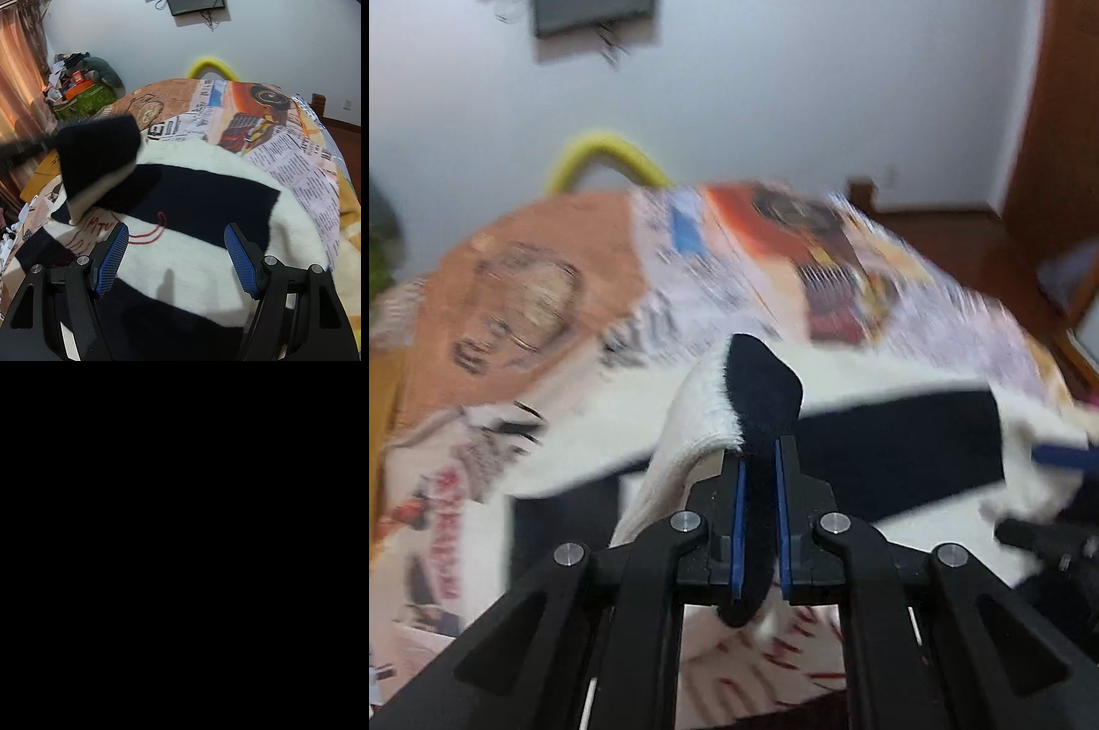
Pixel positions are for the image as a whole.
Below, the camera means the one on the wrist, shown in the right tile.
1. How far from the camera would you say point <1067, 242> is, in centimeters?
Depth: 134.2 cm.
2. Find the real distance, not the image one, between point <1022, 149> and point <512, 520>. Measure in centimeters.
Approximately 248.6 cm.
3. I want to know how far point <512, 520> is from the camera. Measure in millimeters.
Somewhere near 239 mm.
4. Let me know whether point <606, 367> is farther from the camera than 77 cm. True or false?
False.
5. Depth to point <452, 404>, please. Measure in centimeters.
Somewhere near 37.6 cm.
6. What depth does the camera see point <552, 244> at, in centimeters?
Maybe 52.7 cm.
